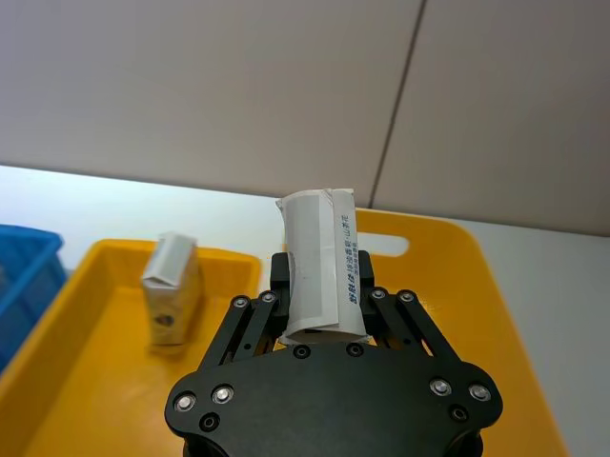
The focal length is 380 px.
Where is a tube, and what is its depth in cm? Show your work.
Location: (320, 263)
Edges: (289, 268), (358, 264)
Apparent size = sqrt((358 - 289)^2 + (268 - 264)^2) = 69 px
Physical size: about 2.9 cm
Distance from the camera = focal length * physical size / apparent size = 380 * 2.9 / 69 = 16.0 cm
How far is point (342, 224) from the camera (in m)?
0.162
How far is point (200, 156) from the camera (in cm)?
57.2
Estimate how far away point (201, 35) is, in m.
0.453
